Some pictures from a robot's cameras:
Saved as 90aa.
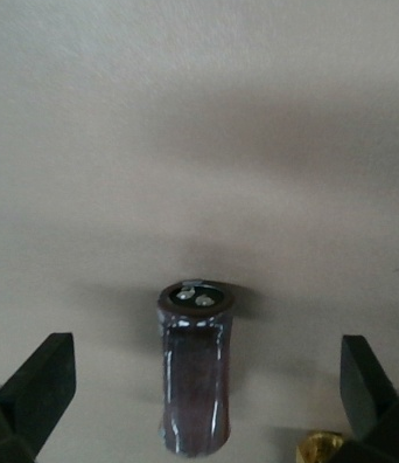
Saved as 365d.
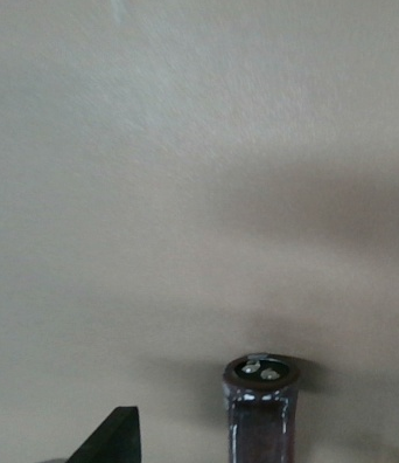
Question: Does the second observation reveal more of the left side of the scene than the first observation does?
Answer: yes

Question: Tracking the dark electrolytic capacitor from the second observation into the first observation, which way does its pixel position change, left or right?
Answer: left

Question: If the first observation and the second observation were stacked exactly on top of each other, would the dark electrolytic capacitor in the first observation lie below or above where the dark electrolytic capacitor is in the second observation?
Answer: above

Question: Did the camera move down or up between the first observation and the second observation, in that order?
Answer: up

